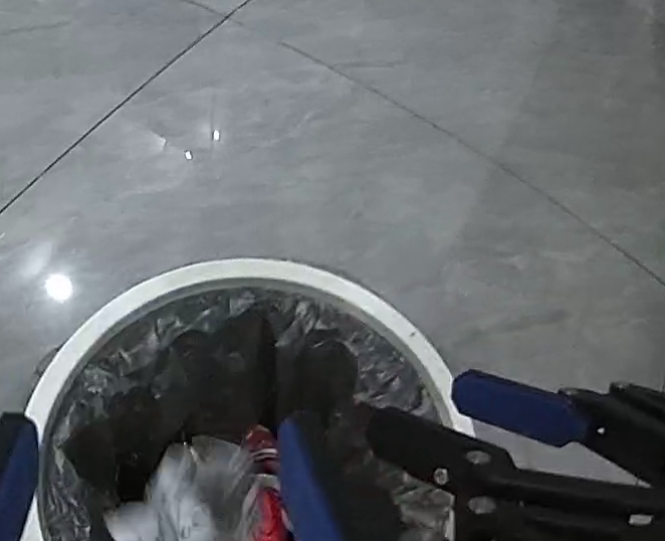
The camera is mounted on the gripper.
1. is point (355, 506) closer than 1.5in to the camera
Nope.
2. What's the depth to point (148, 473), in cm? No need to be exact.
The camera is 36cm from point (148, 473).
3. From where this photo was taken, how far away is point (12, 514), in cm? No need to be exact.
It's roughly 9cm from the lens.
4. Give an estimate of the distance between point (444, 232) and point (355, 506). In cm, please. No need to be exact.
My estimate is 67cm.
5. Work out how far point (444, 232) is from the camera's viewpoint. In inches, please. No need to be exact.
About 29in.
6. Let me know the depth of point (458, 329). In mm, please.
Point (458, 329) sits about 678mm away.
